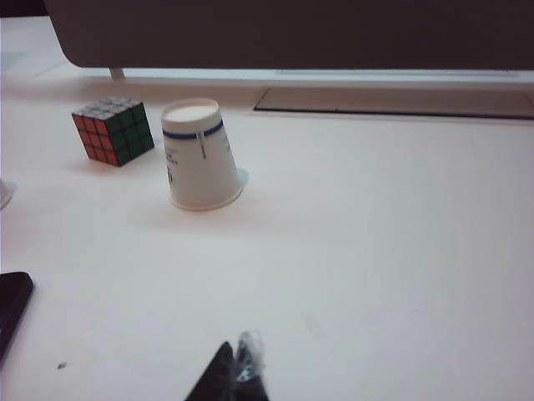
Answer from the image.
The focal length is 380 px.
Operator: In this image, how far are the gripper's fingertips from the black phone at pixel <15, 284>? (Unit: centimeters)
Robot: 26 centimeters.
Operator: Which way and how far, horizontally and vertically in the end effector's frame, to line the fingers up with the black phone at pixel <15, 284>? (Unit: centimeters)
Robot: Left by 19 centimeters; down by 12 centimeters.
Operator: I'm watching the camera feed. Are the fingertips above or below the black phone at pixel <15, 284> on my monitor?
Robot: Below.
